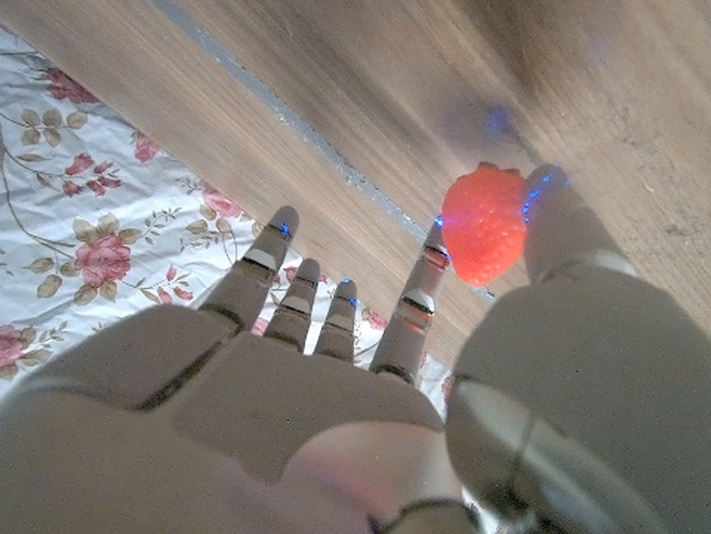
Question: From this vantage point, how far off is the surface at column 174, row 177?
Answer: Approximately 445 millimetres

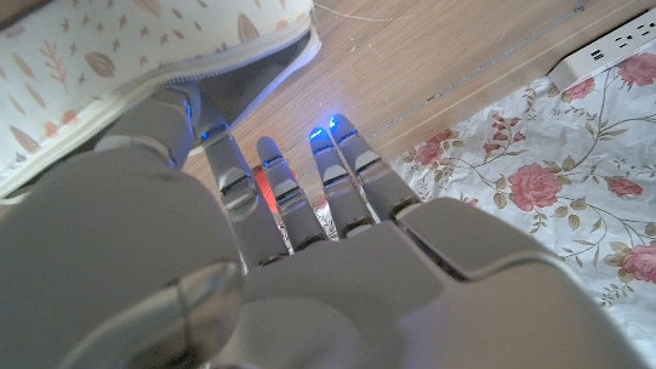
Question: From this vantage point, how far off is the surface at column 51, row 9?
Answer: Approximately 99 millimetres

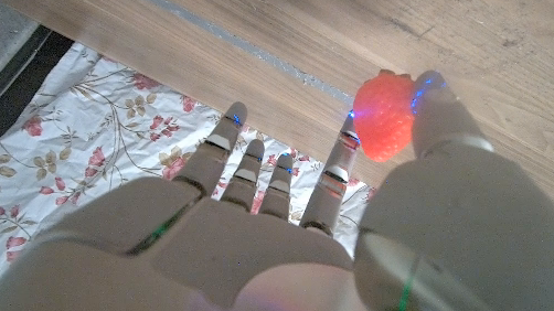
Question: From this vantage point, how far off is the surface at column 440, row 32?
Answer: Approximately 183 millimetres

